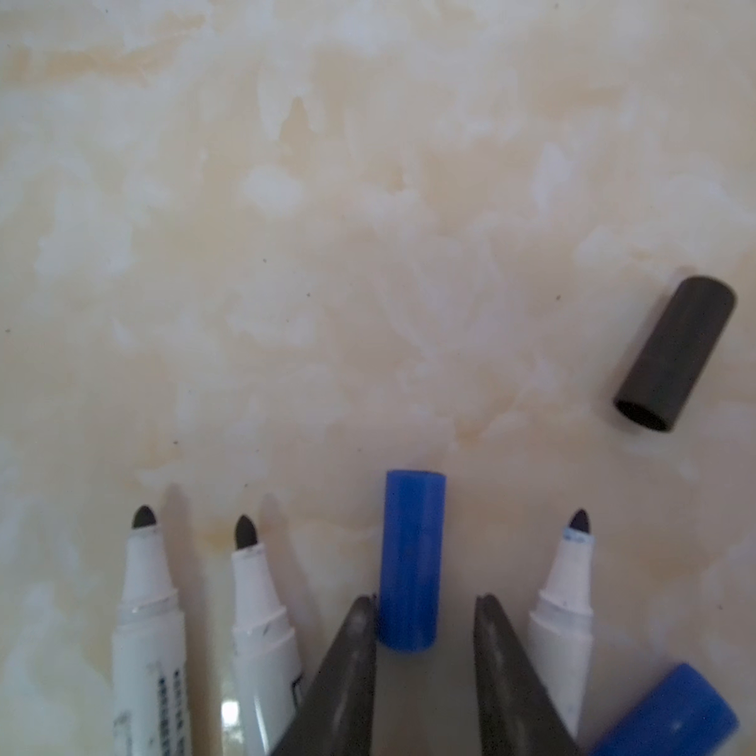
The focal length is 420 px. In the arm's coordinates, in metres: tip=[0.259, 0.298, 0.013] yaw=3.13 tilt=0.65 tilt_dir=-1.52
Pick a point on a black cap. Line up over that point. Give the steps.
Black cap: at (676, 350)
Spot straight below the gripper: (418, 621)
Offset right in the picture ≈ 0.059 m
Offset up in the picture ≈ 0.057 m
Picture right, in the arm's axes = (cos(yaw), sin(yaw)) = (cos(3.13), sin(3.13)) = (-1.000, 0.012)
Picture up, in the arm's axes = (-sin(yaw), cos(yaw)) = (-0.012, -1.000)
Move = offset right * picture right + offset up * picture up = 0.059 * (-1.000, 0.012) + 0.057 * (-0.012, -1.000) = (-0.060, -0.056) m
Target = tip + move = (0.259, 0.298) + (-0.060, -0.056) = (0.199, 0.242) m
Length of the move = sqrt((-0.060)^2 + (-0.056)^2) = 0.082 m
Already lined up (within 0.02 m)? 0.082 >= 0.02, so no
